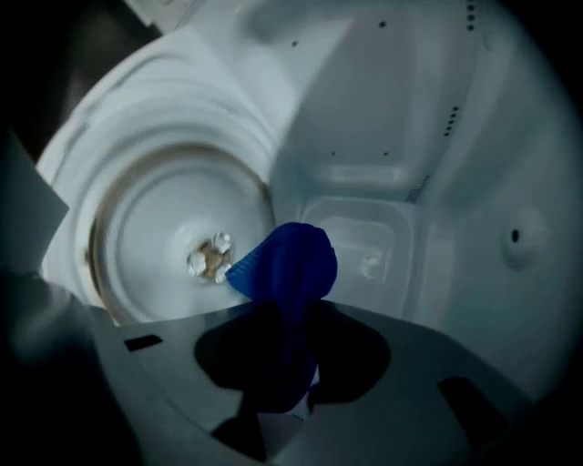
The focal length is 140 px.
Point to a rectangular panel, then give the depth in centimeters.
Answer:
[364, 241], 20.3 centimeters

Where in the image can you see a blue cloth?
[290, 258]

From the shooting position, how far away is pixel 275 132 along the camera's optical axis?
13.1 centimetres

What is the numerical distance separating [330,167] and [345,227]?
0.326 feet

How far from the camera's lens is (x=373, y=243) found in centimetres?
19.6

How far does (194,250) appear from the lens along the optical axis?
0.093 m

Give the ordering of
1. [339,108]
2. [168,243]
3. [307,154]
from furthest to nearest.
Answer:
[307,154] → [339,108] → [168,243]

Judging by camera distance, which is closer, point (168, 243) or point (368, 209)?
point (168, 243)

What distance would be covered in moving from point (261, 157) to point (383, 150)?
5.36 inches

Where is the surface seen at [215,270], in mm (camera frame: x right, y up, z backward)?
(-69, -33, -109)

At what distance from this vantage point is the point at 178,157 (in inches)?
2.72

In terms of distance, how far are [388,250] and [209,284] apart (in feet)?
0.752

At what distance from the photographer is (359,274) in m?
0.195

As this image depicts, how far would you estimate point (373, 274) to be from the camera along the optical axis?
0.609 ft

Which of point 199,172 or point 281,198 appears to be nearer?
point 199,172

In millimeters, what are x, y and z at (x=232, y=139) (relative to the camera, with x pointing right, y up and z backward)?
(-52, 79, -97)

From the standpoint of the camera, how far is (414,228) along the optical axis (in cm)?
15.9

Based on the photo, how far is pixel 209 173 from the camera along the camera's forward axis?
92 mm

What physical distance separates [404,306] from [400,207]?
0.142 metres
